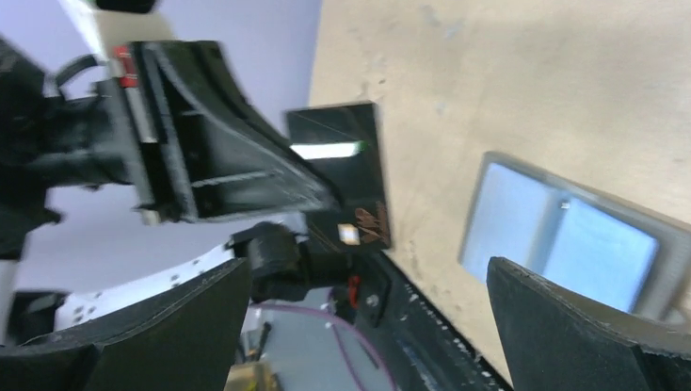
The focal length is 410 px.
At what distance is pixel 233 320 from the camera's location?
131 millimetres

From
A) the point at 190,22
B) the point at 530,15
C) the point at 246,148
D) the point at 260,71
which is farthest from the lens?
the point at 260,71

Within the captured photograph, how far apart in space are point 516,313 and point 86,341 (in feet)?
0.339

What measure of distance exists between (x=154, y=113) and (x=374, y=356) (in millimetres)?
389

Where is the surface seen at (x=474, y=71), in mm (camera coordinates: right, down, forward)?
(110, -106, 343)

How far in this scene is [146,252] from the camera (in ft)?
2.419

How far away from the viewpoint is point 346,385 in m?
0.564

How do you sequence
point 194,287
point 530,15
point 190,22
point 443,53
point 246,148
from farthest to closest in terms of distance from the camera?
point 190,22 > point 443,53 > point 530,15 > point 246,148 > point 194,287

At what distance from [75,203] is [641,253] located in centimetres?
72.8

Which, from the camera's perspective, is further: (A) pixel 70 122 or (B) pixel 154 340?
(A) pixel 70 122

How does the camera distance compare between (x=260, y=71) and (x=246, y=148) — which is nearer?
(x=246, y=148)

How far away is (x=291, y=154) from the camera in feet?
0.760

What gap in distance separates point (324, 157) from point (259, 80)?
50.3cm

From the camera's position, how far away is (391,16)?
0.455m

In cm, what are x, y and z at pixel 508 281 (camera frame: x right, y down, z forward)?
(5.0, 2.6, 12.1)

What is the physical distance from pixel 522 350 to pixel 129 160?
0.210 m

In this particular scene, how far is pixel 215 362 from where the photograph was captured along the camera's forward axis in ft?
0.380

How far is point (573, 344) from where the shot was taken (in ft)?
0.266

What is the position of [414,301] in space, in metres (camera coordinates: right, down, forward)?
(0.073, 0.110, 0.423)

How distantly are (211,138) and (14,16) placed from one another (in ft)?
1.592

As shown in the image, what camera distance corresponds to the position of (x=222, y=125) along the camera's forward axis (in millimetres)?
222

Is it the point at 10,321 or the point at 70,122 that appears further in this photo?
the point at 10,321

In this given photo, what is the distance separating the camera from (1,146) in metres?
0.248
